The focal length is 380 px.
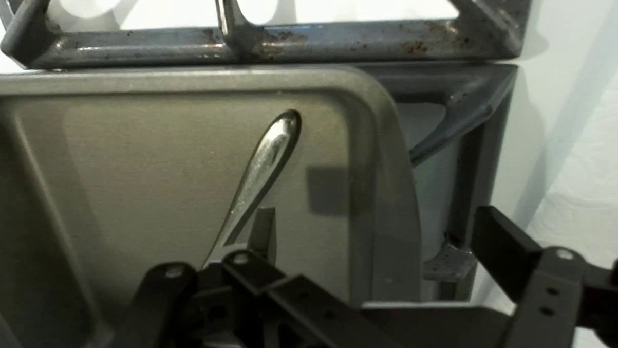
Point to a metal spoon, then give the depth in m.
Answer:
(265,162), 0.187 m

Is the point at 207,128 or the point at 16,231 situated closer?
the point at 207,128

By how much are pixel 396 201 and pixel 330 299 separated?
5.7 cm

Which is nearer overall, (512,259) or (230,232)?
(512,259)

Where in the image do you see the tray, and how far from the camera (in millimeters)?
[144, 193], 210 millimeters

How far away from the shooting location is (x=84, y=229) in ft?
0.75

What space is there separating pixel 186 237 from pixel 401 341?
0.17m

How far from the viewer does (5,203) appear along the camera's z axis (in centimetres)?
20.3

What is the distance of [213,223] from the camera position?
8.44 inches

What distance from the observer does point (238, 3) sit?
177mm

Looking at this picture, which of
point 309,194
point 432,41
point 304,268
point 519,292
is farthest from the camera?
point 304,268

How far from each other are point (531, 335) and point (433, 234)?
161mm

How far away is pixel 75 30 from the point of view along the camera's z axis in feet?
0.69

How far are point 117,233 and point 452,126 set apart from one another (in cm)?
19.9

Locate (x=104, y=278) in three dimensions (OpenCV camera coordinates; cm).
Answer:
(-13.5, 6.9, 24.7)

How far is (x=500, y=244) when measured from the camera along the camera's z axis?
0.453ft

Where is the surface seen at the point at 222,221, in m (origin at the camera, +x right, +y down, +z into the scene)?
(-0.049, 0.027, 0.213)

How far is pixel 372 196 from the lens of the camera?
0.469 ft

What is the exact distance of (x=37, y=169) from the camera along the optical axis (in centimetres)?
21.1
